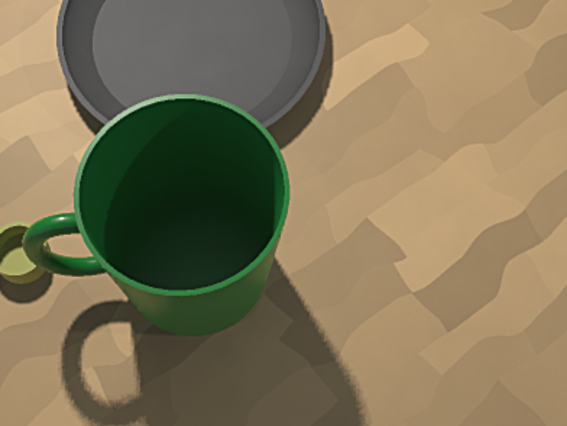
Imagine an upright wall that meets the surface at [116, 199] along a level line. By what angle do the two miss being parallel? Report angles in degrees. 4°
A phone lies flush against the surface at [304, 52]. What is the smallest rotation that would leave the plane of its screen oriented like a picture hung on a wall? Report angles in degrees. 55°
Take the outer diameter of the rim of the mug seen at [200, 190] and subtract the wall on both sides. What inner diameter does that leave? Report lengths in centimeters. 9.1 cm
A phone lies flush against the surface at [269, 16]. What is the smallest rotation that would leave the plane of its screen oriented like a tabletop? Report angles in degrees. 0°
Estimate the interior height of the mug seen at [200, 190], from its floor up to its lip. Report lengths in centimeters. 10.2 cm
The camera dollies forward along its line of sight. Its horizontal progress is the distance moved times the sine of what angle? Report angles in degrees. 20°
